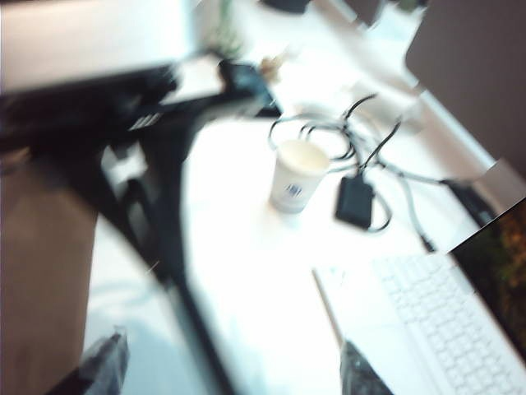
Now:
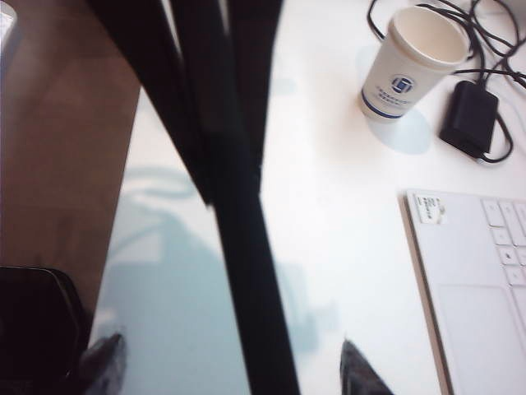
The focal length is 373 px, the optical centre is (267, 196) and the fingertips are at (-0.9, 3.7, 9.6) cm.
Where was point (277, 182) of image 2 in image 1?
[214, 273]
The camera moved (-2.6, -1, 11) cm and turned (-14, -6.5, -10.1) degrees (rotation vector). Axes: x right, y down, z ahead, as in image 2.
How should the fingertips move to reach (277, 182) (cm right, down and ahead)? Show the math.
In image 1: (214, 273)
Lens distortion: small
With the camera's turn undone = (214, 273) rotated by (14, 6.5, 10.1) degrees = (253, 174)
Disparity in x = 253 - 277 = -24 px
Pixels from centre = 253 - 267 = -14 px
Depth = (focal length · move right - pixels from centre · move ahead) / disparity = (373 · (-2.6) - (-14) · 11) / (-24) = (-969.8 - (-154)) / (-24) = -815.8 / (-24) = 34.0 cm
Right of the camera = (x - centre x) · depth / focal length = (277 - 267) · 34.0 / 373 = 0.9 cm
Down from the camera = (y - centre y) · depth / focal length = (182 - 196) · 34.0 / 373 = -1.3 cm
Offset = (right, down, depth) - fingertips = (0.9, -1.3, 34.0) - (-0.9, 3.7, 9.6) = (1.8, -5.0, 24.4) cm
Is that point where the fingertips would close? no
